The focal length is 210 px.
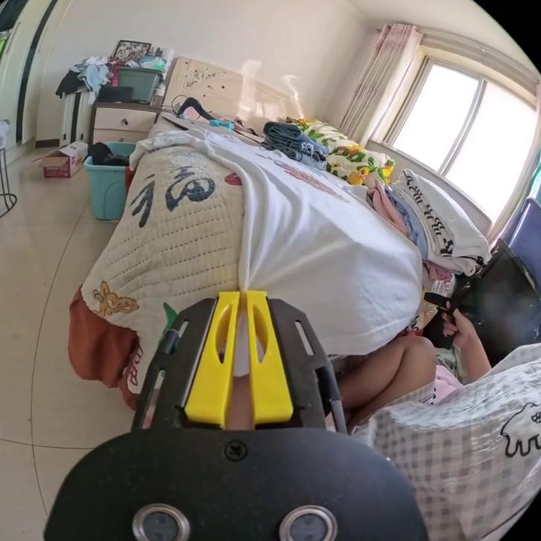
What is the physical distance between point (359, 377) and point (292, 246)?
0.478 m

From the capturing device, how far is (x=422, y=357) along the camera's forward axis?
1.523 ft

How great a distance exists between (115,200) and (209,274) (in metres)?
0.899

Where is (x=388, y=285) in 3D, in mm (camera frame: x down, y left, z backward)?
(18, -172, -277)

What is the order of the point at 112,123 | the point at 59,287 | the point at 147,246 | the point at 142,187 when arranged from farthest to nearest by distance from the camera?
the point at 112,123
the point at 59,287
the point at 142,187
the point at 147,246

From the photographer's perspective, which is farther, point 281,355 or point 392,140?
point 392,140

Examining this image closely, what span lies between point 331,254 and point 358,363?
471 millimetres

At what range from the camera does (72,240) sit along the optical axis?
1.945 feet

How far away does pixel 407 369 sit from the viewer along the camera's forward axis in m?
0.456

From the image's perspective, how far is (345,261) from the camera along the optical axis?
22.1 centimetres

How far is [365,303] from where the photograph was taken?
0.233 meters

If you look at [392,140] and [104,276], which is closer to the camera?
[104,276]

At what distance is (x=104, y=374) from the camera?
9.27 inches

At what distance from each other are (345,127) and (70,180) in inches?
103.33

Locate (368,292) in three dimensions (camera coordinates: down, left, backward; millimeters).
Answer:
(25, -119, -239)

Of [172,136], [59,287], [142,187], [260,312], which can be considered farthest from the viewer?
[59,287]

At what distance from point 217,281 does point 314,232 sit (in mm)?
113

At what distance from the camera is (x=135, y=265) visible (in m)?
0.164

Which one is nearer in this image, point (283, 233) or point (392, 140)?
point (283, 233)

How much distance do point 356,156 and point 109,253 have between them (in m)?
1.759

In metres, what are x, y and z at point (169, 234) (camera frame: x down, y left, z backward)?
(-0.032, 0.086, -0.163)

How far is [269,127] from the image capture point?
89.5 cm

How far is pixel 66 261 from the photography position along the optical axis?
522 mm
